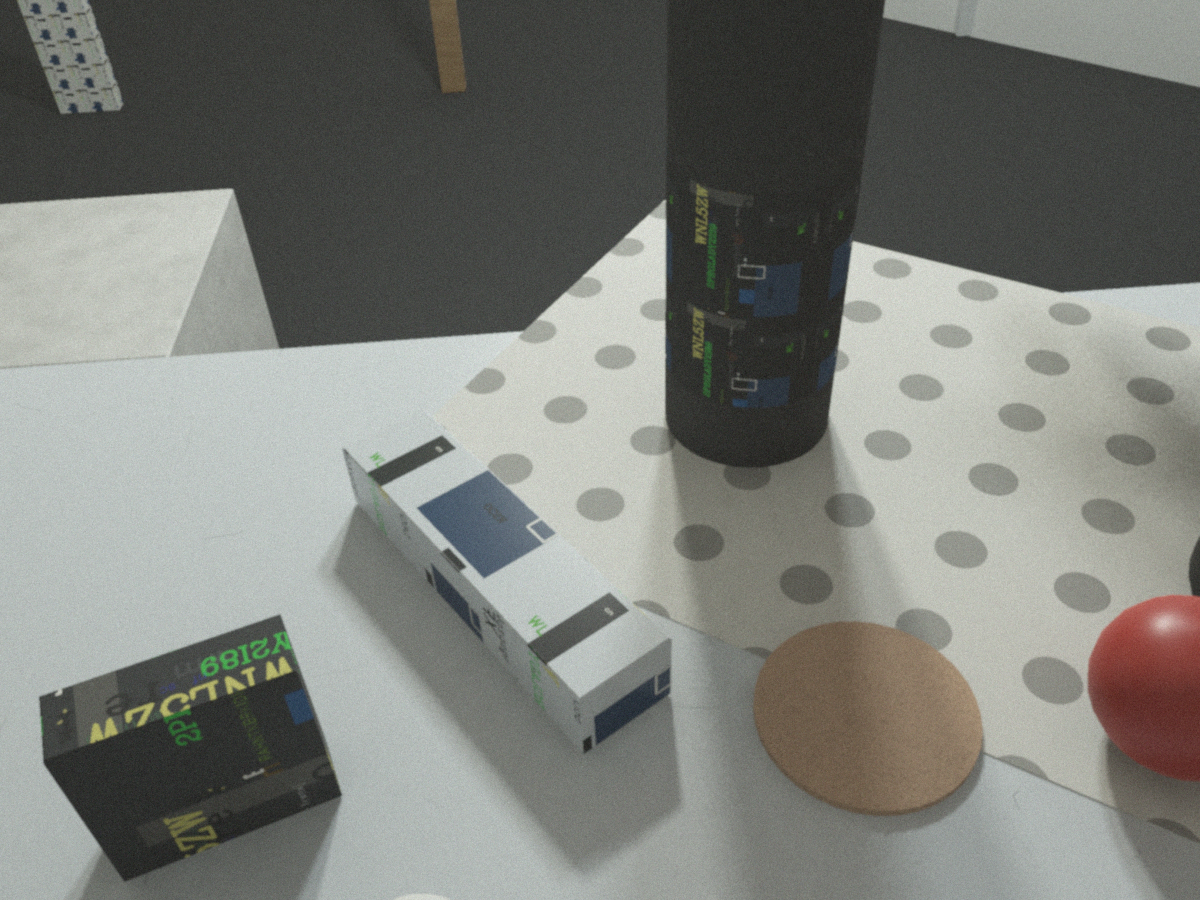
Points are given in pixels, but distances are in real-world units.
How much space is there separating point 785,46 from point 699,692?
0.853 feet

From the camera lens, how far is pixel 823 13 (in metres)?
0.402

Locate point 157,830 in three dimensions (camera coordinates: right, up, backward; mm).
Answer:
(-159, -137, -387)

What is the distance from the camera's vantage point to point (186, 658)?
373 mm

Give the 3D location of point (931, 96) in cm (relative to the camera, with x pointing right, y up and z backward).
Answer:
(91.5, 97.6, -296.7)

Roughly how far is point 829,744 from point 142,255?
1.614 metres

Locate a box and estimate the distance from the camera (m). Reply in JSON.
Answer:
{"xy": [512, 579], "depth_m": 0.451}

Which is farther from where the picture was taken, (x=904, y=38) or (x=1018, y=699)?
(x=904, y=38)

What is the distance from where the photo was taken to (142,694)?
36.2 cm

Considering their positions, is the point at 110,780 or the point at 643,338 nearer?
the point at 110,780

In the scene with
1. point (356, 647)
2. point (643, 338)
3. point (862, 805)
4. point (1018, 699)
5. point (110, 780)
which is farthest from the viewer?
point (643, 338)

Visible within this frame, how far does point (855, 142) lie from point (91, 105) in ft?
10.412

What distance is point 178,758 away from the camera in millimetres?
369

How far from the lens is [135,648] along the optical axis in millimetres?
479

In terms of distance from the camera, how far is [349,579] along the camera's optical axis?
0.505 m

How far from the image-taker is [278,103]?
3.093 metres

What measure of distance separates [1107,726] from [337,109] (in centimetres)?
300.0

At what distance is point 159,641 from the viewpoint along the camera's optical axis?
0.482 metres
